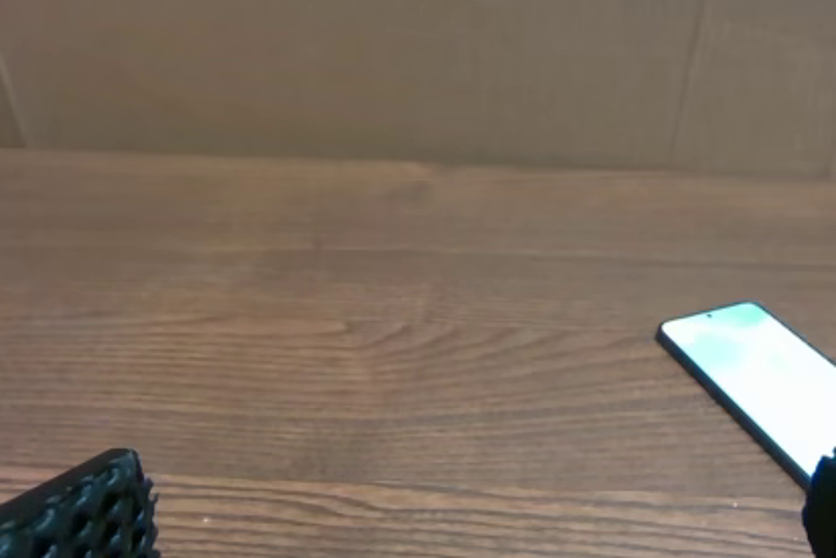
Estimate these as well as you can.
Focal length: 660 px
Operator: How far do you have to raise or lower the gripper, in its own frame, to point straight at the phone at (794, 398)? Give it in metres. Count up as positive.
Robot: -0.15
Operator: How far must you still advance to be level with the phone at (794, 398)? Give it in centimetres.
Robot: 20
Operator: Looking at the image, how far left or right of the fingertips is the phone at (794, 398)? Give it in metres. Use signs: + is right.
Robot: +0.17
